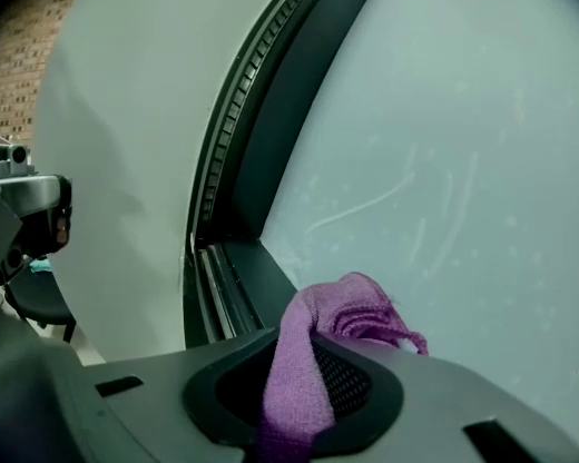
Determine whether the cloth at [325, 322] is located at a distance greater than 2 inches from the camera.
yes
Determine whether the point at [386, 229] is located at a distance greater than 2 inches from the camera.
yes
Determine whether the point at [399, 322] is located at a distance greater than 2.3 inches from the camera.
yes
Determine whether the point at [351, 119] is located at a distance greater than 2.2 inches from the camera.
yes
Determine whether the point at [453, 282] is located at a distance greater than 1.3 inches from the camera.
yes
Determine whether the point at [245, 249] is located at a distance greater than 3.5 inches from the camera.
yes
